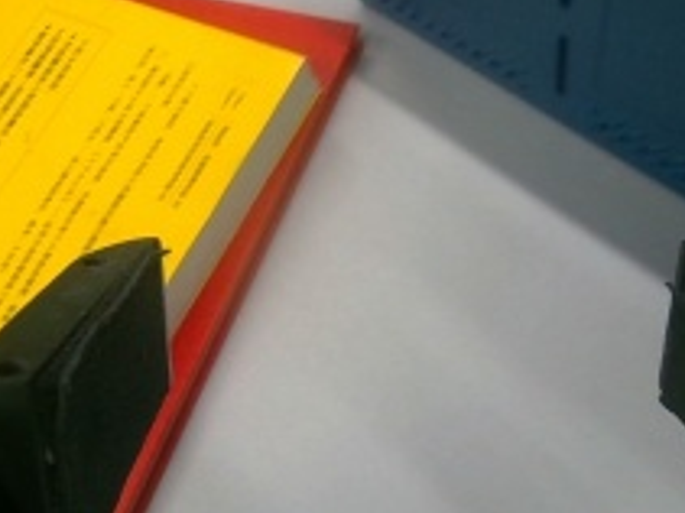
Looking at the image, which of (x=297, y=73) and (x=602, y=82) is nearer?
(x=602, y=82)

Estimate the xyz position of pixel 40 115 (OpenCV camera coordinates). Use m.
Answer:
(-0.097, -0.045, 0.225)

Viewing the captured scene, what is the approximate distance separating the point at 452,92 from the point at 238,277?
0.088m

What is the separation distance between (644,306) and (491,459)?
56 millimetres

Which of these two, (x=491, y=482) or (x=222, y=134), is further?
(x=222, y=134)

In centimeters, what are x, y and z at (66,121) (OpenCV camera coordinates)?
(-8.7, -4.3, 22.2)

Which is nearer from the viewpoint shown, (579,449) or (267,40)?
(579,449)

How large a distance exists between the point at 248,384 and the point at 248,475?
0.081 ft

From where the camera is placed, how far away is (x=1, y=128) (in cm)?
22.8

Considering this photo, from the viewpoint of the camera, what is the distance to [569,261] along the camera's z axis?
0.194 m

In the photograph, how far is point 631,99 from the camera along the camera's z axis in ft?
0.569

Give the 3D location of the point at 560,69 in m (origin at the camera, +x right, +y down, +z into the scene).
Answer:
(0.058, -0.050, 0.186)

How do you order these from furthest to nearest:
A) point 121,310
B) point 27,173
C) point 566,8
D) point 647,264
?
1. point 27,173
2. point 647,264
3. point 566,8
4. point 121,310

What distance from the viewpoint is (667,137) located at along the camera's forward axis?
0.176 m

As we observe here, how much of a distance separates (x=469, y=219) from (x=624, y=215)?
4.3 centimetres

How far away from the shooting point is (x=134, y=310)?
0.283 feet

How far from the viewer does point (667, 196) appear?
19.3 centimetres

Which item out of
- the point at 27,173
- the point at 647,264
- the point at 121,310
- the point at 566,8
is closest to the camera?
the point at 121,310

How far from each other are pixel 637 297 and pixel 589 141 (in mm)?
48

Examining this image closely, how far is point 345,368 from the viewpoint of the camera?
0.198 meters

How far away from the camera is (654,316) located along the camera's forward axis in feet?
0.602

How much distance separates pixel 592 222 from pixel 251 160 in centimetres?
9.8

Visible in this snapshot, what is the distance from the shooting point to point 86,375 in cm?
7.3
